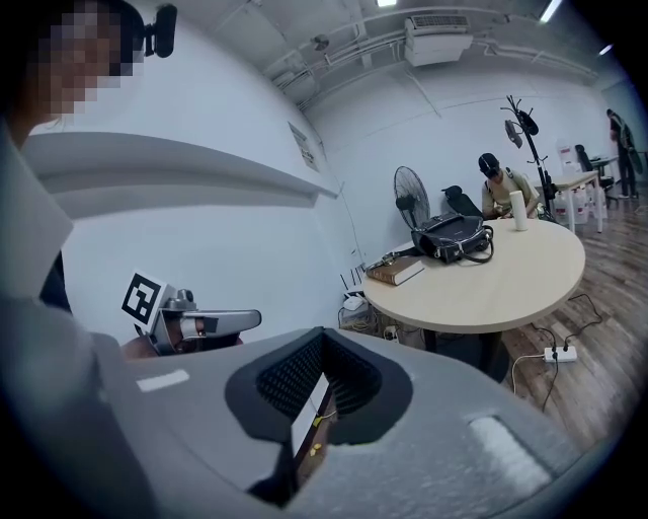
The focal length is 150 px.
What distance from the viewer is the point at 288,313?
2.631 ft

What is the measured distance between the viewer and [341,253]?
5.581 feet

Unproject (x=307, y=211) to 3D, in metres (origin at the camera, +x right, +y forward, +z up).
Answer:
(-0.155, 1.364, 0.400)

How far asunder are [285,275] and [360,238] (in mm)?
1419

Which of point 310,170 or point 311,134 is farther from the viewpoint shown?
point 311,134

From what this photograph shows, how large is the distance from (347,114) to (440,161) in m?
1.453

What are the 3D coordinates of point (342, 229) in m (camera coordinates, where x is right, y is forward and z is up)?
(0.229, 1.861, 0.314)

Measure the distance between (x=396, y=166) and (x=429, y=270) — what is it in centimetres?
177.6

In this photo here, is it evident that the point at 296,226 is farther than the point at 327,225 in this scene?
No

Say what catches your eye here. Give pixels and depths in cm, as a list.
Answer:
- bag [452, 238]: 46.7 cm

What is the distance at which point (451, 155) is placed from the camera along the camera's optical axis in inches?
55.73

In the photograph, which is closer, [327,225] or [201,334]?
[201,334]

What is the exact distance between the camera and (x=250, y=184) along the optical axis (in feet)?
2.678

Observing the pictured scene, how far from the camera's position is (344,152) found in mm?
1902

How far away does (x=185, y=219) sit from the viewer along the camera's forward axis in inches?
18.04

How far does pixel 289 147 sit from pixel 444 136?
79.27 inches

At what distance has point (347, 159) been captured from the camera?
6.266ft

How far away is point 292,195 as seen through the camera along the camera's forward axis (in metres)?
1.211
